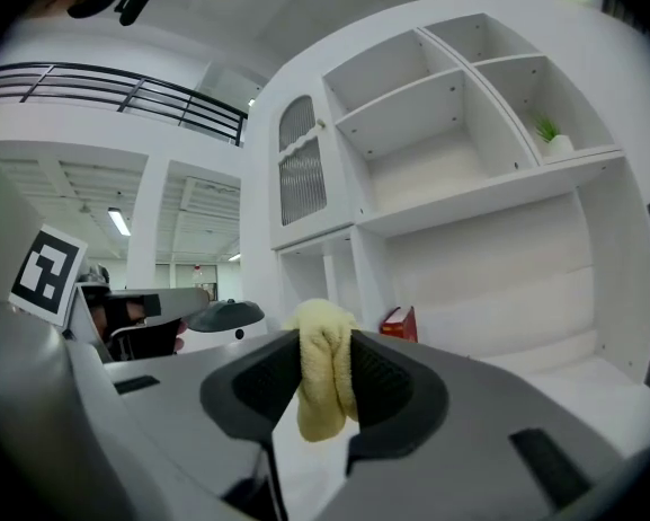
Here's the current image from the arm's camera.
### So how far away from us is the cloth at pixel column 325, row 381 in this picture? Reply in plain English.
About 9 cm.

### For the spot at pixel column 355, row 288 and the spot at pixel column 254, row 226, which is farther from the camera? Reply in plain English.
The spot at pixel column 254, row 226 lies farther out.

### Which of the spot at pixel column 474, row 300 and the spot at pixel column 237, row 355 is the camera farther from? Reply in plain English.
The spot at pixel column 474, row 300 is further away.

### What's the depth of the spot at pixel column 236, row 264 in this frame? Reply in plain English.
It's roughly 555 cm from the lens.

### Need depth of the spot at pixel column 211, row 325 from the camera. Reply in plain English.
It's 71 cm away.

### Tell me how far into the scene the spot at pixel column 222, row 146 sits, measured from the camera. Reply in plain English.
Around 150 cm.

